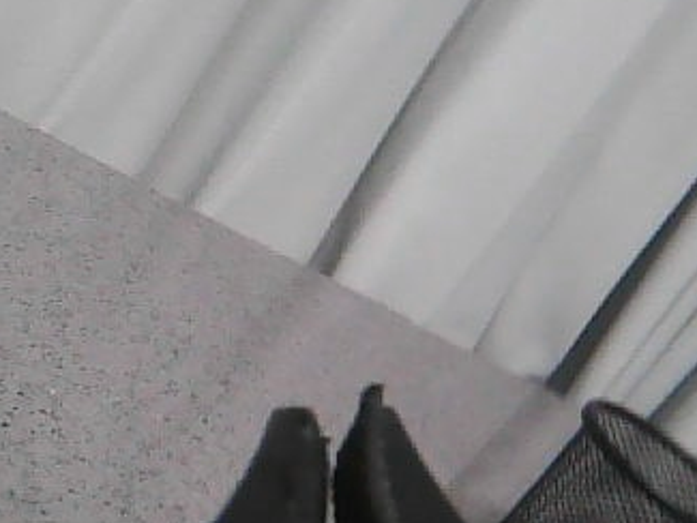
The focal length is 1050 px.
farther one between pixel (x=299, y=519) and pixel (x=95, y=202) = Pixel (x=95, y=202)
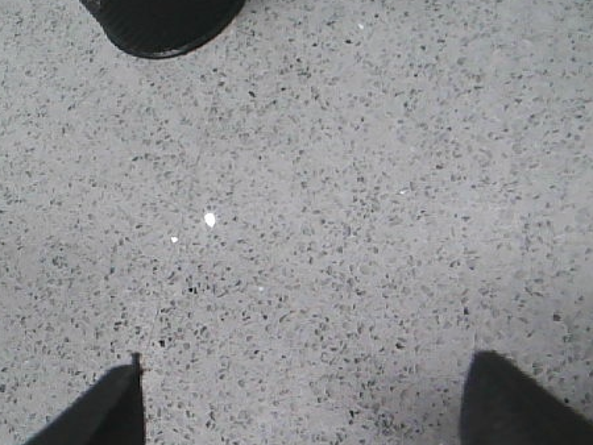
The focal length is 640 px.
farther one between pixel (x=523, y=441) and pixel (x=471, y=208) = Pixel (x=471, y=208)
